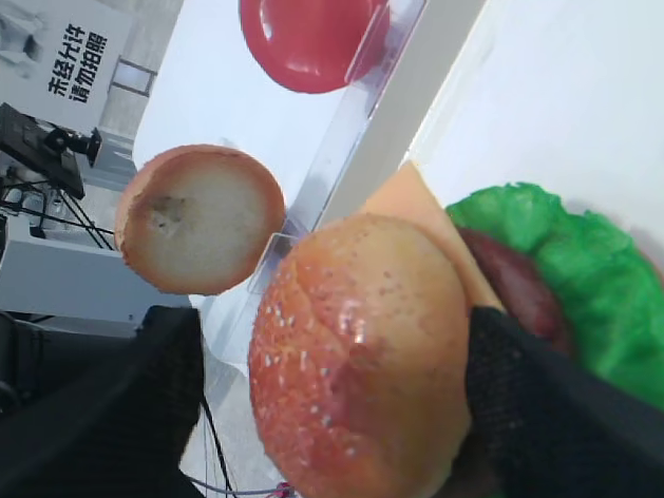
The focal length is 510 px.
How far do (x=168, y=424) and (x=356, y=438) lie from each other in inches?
2.18

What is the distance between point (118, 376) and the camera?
3.41 inches

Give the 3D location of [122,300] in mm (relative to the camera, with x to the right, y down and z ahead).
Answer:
(-392, 96, 978)

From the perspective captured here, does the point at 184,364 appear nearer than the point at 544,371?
No

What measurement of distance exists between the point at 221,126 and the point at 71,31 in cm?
273.2

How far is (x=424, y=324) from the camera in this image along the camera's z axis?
141mm

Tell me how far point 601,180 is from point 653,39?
0.160ft

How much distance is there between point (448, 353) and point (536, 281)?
3.6 cm

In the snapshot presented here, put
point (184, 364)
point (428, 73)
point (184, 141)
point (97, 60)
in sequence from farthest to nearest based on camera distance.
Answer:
point (97, 60)
point (184, 141)
point (428, 73)
point (184, 364)

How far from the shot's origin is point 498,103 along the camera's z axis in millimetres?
218

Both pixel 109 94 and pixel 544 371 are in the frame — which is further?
pixel 109 94

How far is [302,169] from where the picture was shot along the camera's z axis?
13.40 inches

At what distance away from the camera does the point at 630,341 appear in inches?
5.58

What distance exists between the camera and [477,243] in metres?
0.16

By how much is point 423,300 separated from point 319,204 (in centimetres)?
15.6

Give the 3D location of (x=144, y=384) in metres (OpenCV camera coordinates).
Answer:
(-0.032, 0.023, 0.089)

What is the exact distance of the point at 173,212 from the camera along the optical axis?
11.41 inches

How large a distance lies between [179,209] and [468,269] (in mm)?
188

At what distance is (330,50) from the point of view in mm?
260

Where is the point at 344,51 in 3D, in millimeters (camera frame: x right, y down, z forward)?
(6, -101, 261)

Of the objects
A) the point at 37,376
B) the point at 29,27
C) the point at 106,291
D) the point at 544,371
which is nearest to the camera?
the point at 544,371

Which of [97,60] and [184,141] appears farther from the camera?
[97,60]

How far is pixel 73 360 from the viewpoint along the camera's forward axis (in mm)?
408
